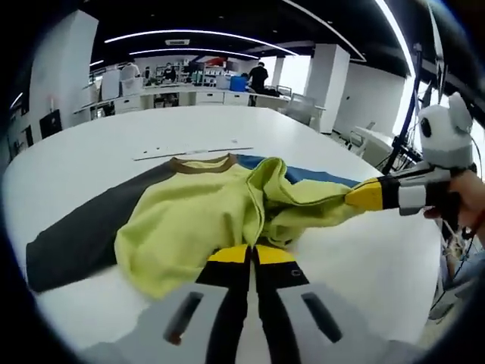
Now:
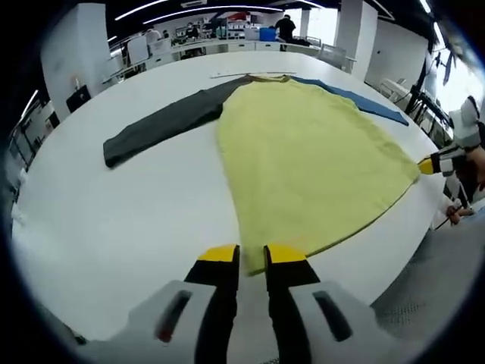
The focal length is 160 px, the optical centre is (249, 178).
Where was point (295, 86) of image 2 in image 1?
[238, 187]
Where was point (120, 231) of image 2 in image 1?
out of view
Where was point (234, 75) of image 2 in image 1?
[162, 157]
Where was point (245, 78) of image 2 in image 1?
[169, 166]
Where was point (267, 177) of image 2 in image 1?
out of view
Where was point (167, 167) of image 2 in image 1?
out of view
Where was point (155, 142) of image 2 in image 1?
out of view
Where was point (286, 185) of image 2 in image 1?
out of view
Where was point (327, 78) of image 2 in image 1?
[294, 150]
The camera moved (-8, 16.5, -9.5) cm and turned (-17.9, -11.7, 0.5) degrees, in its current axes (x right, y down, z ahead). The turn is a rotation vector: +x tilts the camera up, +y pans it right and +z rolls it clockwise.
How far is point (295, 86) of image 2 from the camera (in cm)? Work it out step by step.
Same point in image 1: (238, 187)
Lens distortion: too large to triangulate
Estimated depth ~ 34.5 cm
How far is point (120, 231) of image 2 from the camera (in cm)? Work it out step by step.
Same point in image 1: out of view, so can't triangulate
Estimated depth ~ 12.9 cm
